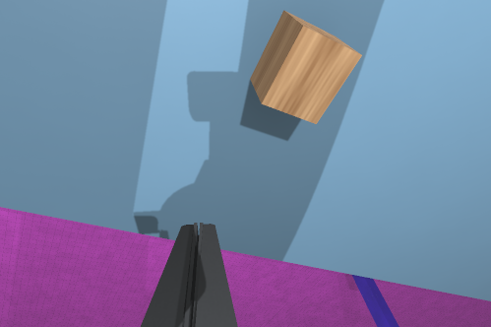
Am I closer to the block or to the spot at pixel (25, 68)?
Answer: block
After a 10 centimeters push forward along its pointing axis, is the end effector still shy of the spot at pixel (478, 63)?
Answer: Yes
The spot at pixel (245, 74) closer than 21 centimeters to the fingertips?
Answer: Yes
Tell me which way, left or right, the TCP should go for the spot at pixel (478, 63).
Answer: right
